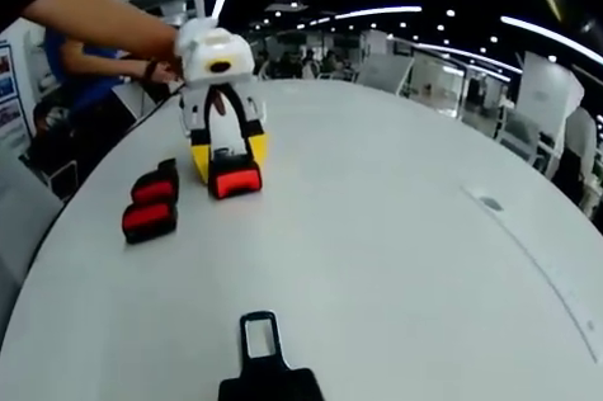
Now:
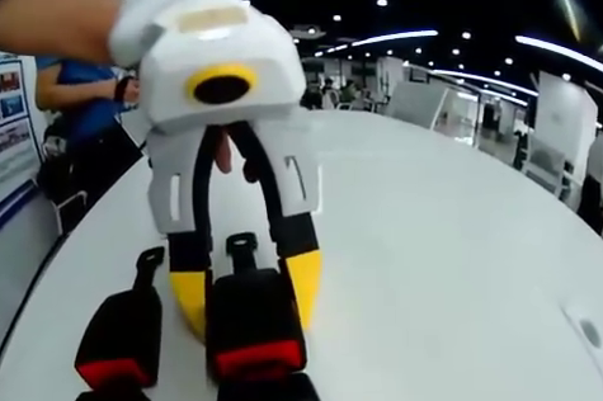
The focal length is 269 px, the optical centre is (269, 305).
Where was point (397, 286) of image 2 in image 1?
[321, 163]
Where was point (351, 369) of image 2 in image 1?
[286, 188]
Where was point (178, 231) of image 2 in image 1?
[196, 127]
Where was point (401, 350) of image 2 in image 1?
[317, 183]
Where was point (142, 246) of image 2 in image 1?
[159, 161]
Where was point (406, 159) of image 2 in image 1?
[357, 111]
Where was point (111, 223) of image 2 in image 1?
[128, 157]
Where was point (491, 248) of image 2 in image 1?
[404, 154]
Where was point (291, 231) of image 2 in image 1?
[252, 126]
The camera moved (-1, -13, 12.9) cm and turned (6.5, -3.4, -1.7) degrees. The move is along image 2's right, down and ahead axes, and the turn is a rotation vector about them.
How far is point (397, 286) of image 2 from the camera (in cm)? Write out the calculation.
Same point in image 1: (321, 163)
Lens distortion: too large to triangulate
Depth ≈ 19.1 cm
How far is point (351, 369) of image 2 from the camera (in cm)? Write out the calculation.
Same point in image 1: (286, 188)
Lens distortion: too large to triangulate
Depth ≈ 14.8 cm
